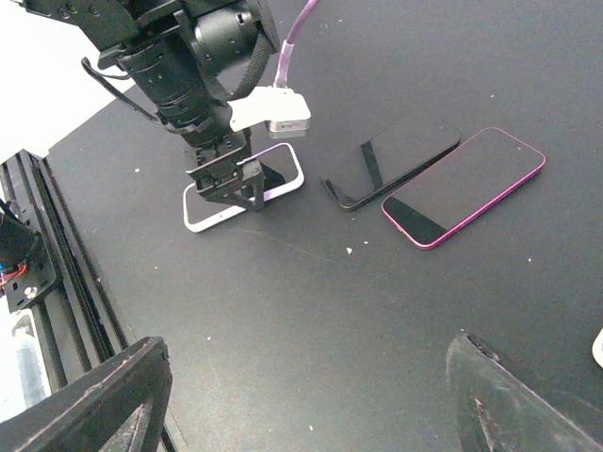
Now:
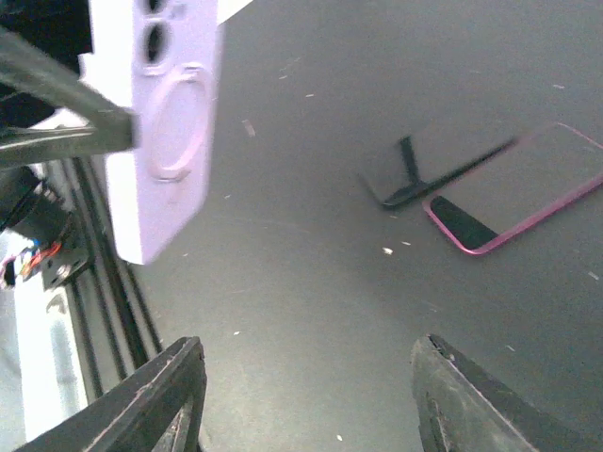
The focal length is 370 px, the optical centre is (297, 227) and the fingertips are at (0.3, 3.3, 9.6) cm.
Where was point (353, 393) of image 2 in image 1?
[324, 385]
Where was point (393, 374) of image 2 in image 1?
[360, 364]
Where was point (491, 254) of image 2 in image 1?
[440, 247]
